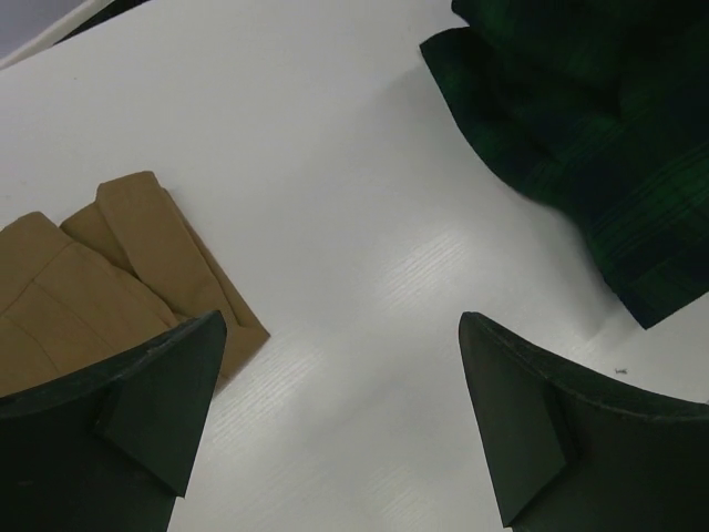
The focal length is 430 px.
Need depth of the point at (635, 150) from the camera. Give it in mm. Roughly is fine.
Approximately 343 mm
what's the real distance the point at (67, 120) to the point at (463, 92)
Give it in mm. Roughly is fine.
Approximately 418 mm
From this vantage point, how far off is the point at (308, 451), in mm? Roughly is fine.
Approximately 379 mm
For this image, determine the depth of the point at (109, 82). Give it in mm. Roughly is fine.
Approximately 459 mm
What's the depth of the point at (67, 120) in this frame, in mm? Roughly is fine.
Approximately 444 mm
